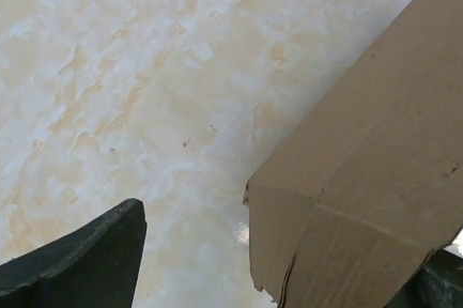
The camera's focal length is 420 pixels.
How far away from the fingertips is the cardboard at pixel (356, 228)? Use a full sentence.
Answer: Right now, the cardboard is 5.6cm from the gripper tips.
